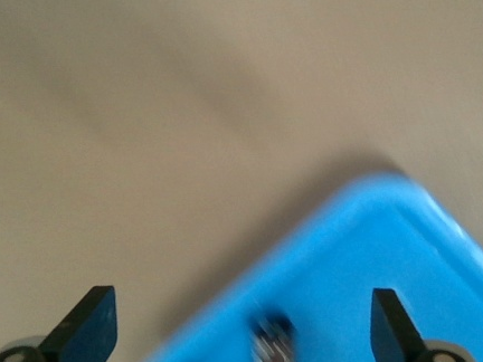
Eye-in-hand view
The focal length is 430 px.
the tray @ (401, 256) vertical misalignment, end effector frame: down: 2.3 cm
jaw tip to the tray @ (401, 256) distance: 16.3 cm
